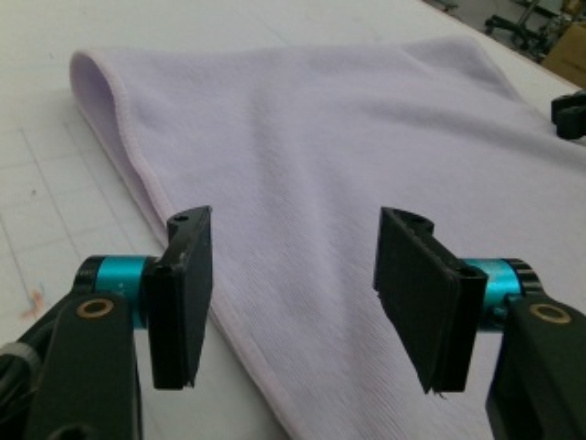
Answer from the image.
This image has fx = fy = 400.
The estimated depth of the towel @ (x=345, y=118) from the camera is 25.6 centimetres.
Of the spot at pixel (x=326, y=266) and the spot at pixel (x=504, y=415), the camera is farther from the spot at pixel (x=326, y=266).
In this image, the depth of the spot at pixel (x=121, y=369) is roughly 5.3 centimetres.
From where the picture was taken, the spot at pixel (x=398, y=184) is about 23.0 centimetres away.
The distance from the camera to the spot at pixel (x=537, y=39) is 324.2 centimetres.
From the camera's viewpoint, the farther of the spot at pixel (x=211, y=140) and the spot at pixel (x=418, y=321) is the spot at pixel (x=211, y=140).
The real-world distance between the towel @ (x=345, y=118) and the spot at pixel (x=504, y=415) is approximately 21.0 centimetres.
